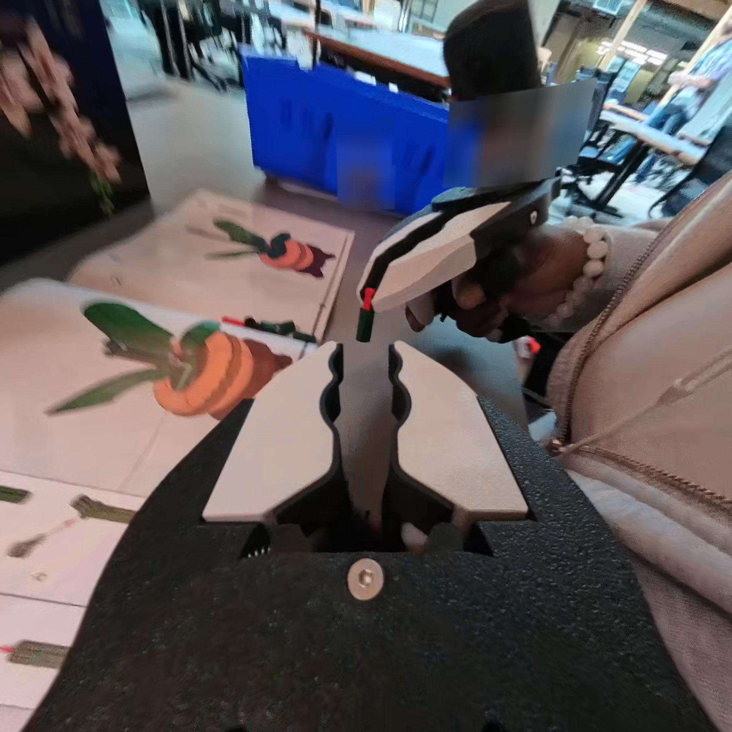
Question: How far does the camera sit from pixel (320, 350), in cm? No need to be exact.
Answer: The camera is 12 centimetres from pixel (320, 350).

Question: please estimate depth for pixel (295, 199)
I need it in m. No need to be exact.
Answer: Maybe 0.38 metres.

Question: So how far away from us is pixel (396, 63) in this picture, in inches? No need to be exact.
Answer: I'd say 51 inches.

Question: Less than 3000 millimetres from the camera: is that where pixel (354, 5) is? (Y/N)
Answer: N.

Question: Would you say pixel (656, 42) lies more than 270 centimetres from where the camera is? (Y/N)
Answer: Y.

